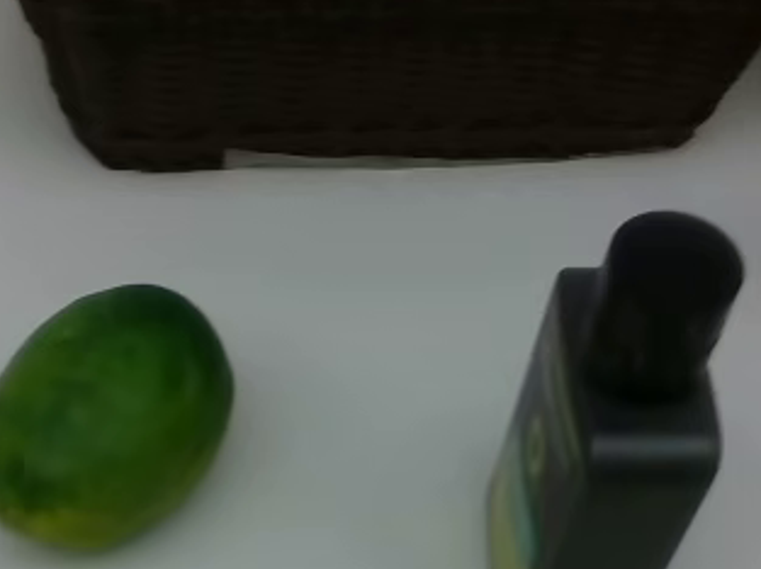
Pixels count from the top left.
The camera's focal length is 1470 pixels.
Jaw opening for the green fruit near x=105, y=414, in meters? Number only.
0.081

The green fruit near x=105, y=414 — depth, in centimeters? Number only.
38.8

